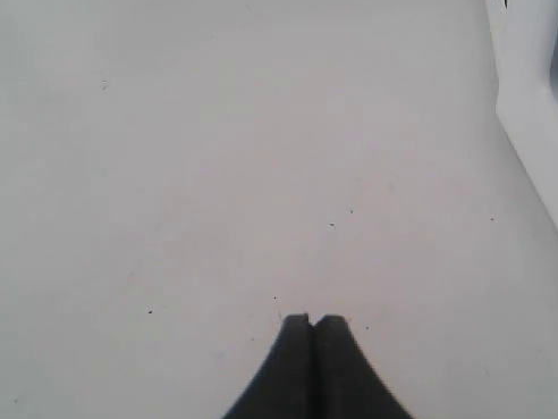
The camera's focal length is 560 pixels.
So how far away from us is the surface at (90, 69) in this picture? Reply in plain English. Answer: About 54 centimetres.
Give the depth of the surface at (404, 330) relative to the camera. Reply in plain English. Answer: It's roughly 28 centimetres from the lens.
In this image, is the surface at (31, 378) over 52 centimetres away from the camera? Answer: No
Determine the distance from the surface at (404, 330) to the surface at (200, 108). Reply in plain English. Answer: I get 27 centimetres.
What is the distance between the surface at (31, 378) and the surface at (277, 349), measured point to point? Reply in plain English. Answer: Approximately 24 centimetres.
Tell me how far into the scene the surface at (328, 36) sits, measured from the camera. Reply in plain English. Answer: Close to 53 centimetres.
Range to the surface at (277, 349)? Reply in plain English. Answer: Depth: 10 centimetres.
